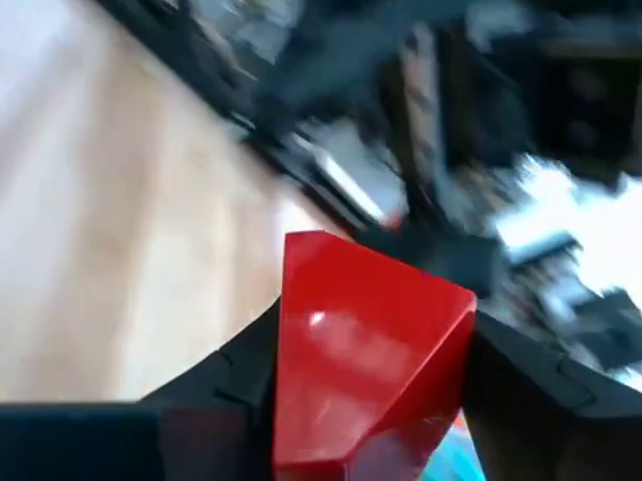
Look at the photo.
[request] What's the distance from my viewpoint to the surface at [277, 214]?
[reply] Roughly 51.1 cm.
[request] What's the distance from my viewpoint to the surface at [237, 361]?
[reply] Roughly 7.2 cm.
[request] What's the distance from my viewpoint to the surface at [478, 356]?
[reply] Roughly 8.5 cm.
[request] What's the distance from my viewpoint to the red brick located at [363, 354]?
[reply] Roughly 7.8 cm.
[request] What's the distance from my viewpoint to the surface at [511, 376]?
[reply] Roughly 7.2 cm.
